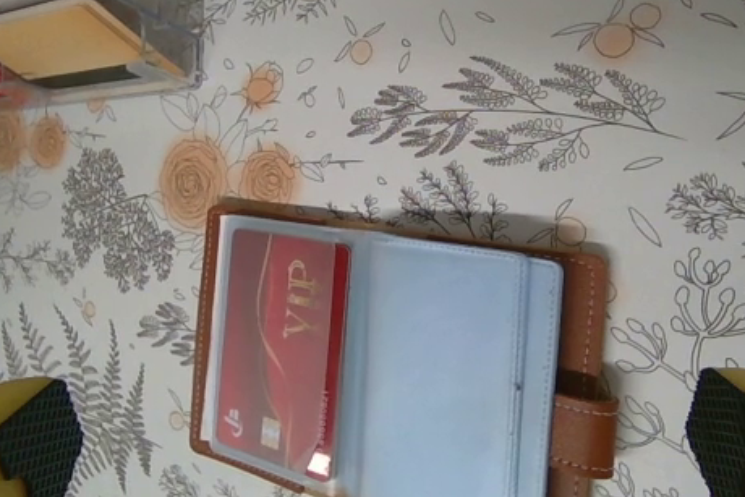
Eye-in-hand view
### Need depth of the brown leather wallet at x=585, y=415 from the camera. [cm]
17.9 cm

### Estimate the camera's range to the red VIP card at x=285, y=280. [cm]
23.6 cm

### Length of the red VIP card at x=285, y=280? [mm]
84 mm

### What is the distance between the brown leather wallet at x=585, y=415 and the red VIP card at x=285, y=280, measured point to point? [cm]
11.3 cm

